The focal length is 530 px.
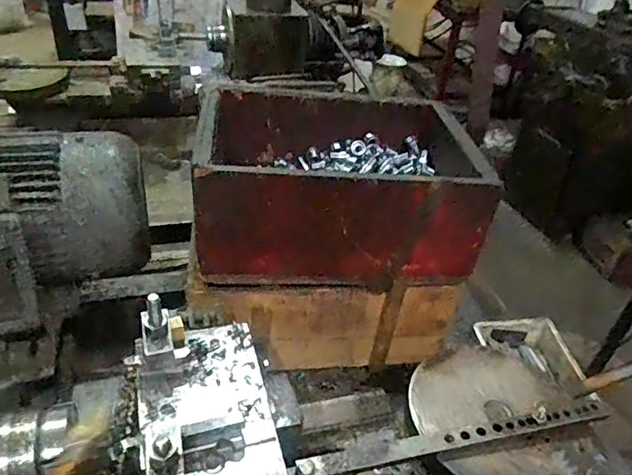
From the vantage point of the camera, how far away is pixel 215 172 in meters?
0.56

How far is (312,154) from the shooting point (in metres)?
0.78

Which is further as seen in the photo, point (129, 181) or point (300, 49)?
point (300, 49)

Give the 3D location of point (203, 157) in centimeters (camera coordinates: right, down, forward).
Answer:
(-12.1, -8.5, 56.6)

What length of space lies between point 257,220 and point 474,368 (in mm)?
307

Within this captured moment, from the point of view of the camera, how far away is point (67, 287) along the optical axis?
2.232ft

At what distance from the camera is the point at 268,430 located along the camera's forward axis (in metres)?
0.46

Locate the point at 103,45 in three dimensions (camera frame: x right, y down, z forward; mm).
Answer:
(-1053, -951, 2617)

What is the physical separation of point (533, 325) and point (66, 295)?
678 millimetres

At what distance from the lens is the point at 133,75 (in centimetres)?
117.2

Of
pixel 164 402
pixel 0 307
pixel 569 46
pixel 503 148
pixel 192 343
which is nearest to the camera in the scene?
pixel 164 402

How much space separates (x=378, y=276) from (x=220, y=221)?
21.0 centimetres

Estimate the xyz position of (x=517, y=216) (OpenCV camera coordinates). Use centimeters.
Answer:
(88.7, -9.2, 233.2)

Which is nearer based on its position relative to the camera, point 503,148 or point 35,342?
point 35,342

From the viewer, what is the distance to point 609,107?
1.97 metres

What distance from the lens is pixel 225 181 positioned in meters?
0.57

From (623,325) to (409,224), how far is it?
1340 mm

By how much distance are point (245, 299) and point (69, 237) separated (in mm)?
221

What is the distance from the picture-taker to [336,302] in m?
0.69

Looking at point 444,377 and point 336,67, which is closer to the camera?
point 444,377

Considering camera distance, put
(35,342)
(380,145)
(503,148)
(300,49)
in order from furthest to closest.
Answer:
(503,148), (300,49), (380,145), (35,342)

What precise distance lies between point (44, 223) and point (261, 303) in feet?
0.88

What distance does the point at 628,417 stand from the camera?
1.63 meters
